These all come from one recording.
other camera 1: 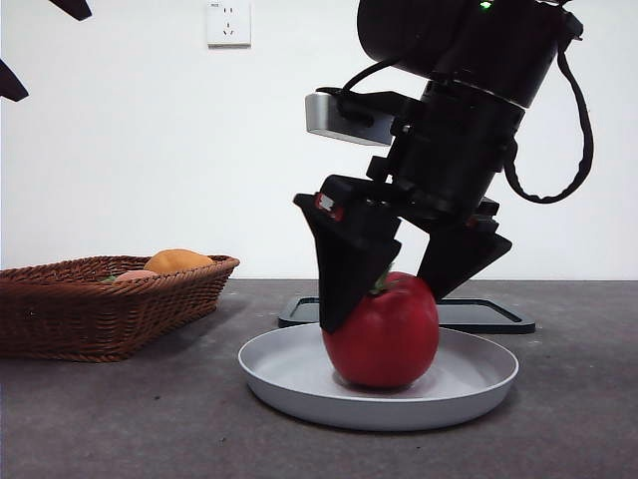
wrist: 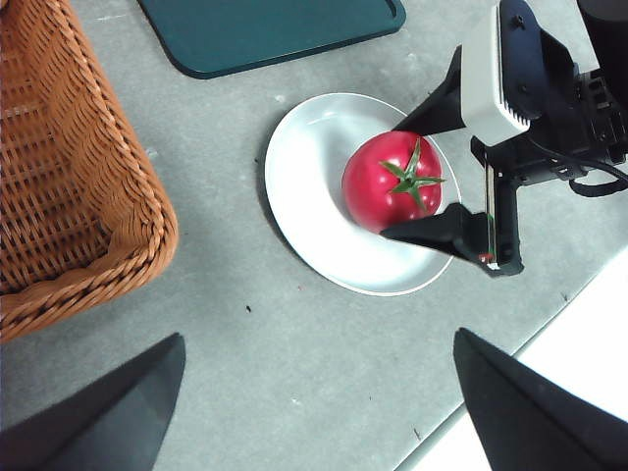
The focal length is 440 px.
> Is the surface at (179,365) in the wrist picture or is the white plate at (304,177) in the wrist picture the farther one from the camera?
The white plate at (304,177) in the wrist picture
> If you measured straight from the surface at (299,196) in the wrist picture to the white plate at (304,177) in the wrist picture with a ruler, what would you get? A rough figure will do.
19 millimetres
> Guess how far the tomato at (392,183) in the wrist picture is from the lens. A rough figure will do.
335 millimetres
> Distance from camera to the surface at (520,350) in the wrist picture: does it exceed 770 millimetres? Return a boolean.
False
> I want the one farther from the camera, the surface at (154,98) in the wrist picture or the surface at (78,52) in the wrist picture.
The surface at (154,98) in the wrist picture
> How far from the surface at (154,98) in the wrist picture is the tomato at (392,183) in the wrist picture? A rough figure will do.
199 millimetres
